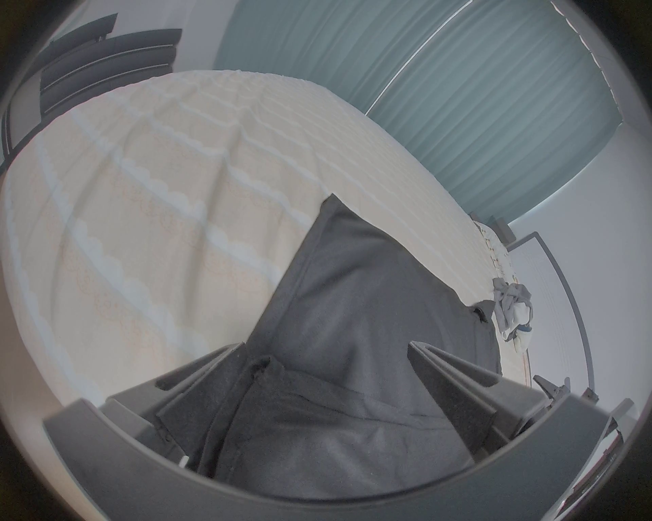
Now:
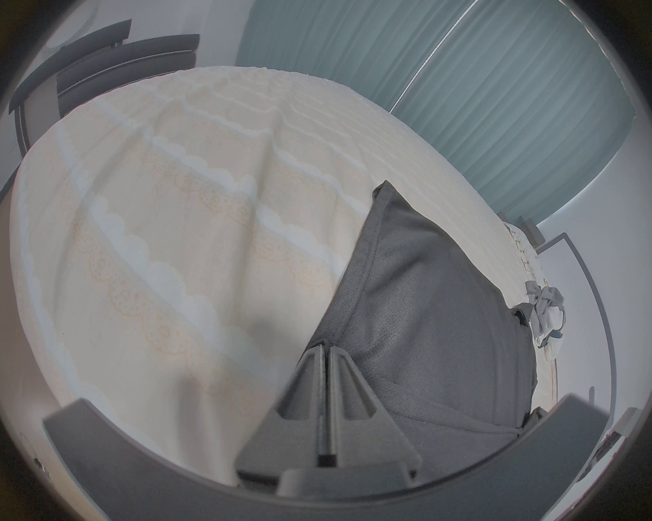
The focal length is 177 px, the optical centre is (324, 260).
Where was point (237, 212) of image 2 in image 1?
[190, 234]
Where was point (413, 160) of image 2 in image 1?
[377, 166]
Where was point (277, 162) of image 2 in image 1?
[230, 181]
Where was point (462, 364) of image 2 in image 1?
[401, 361]
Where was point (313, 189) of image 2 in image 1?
[260, 206]
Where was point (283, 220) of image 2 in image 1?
[229, 237]
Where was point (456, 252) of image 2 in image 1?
[405, 256]
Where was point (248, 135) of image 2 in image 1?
[206, 154]
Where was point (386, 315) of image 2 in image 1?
[316, 317]
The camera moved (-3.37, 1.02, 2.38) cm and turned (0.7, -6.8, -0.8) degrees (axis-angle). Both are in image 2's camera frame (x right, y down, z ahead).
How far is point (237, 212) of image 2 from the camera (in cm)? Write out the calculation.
Match in image 1: (190, 234)
Lens distortion: too large to triangulate
Depth ≈ 10.5 cm
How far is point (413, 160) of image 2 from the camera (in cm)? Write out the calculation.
Match in image 1: (377, 166)
Lens distortion: too large to triangulate
Depth ≈ 36.8 cm
